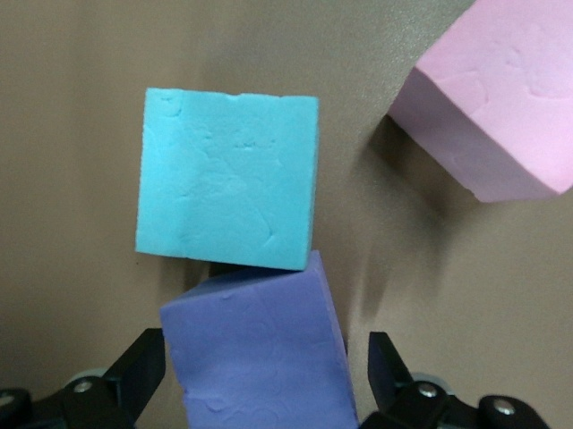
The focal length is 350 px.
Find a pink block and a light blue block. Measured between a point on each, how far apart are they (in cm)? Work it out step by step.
Pink block: at (484, 100), depth ~ 11.0 cm
Light blue block: at (227, 182), depth ~ 12.0 cm
Offset across the image ~ 8.8 cm
Depth offset = 12.0 - 11.0 = 1.0 cm
Straight-line distance = sqrt(offset across the image**2 + depth offset**2) = sqrt(8.8**2 + 1.0**2) = 8.9 cm
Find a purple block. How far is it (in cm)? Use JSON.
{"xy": [253, 337], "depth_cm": 12.1}
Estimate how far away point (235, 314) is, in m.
0.121
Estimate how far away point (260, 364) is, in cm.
12.1
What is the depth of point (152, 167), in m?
0.122
